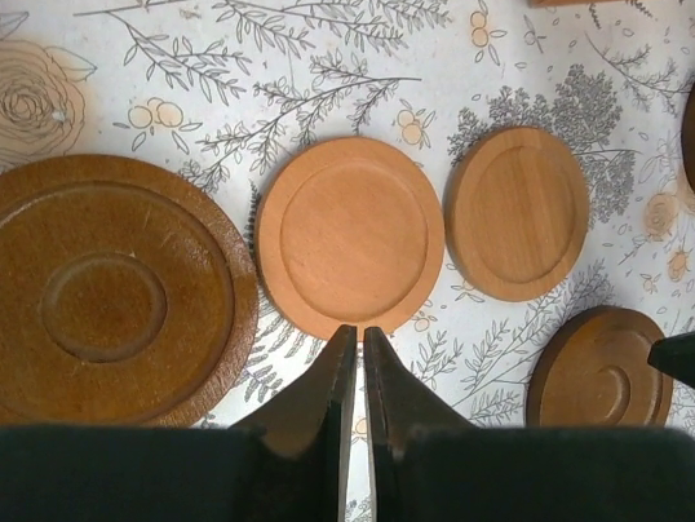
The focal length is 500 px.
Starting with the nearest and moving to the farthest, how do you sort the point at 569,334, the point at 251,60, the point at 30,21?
the point at 30,21
the point at 251,60
the point at 569,334

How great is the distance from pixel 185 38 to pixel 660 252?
0.293 m

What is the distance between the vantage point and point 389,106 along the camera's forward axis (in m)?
0.226

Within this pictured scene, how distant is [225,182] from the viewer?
0.663 ft

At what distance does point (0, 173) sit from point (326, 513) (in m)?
0.171

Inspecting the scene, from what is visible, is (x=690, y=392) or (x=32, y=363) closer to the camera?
(x=32, y=363)

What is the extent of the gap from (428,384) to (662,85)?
22.7 cm

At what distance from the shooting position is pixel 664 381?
11.79 inches

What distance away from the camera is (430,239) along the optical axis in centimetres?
23.2

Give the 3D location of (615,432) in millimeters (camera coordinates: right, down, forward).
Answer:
(18, 12, 33)

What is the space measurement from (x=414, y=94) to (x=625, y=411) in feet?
0.745

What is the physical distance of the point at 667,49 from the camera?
291mm

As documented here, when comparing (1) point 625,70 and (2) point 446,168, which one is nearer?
(2) point 446,168

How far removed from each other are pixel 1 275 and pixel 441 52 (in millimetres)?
198

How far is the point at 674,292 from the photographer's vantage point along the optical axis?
31.4 cm

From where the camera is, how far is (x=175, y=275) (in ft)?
0.624

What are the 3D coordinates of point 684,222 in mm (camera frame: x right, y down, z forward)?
(217, -25, 312)

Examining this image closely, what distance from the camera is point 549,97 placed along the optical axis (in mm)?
260

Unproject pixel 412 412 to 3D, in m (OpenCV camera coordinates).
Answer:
(0.011, 0.025, 0.082)

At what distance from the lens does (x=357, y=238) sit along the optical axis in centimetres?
22.0

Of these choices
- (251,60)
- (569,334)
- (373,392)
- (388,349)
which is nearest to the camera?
(373,392)

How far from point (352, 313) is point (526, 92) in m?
0.145

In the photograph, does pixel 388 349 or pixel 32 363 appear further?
pixel 32 363
